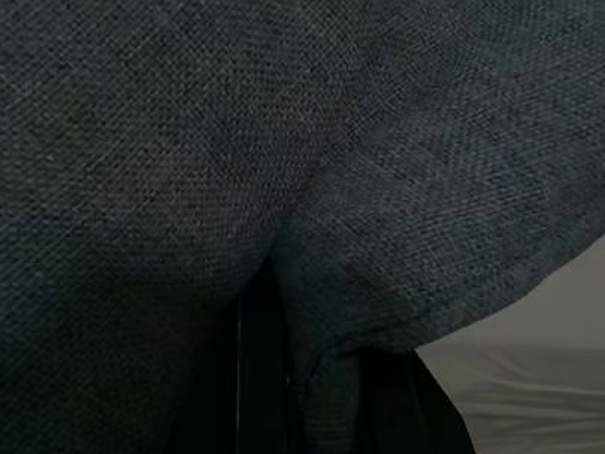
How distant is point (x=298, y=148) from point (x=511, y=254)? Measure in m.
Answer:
Around 0.028 m, point to point.
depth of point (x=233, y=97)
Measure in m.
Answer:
0.073 m, roughly.
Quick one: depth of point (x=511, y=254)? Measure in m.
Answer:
About 0.071 m.
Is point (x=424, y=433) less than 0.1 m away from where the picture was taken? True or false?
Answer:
true
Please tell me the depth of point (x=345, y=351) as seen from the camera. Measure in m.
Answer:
Roughly 0.071 m from the viewpoint.
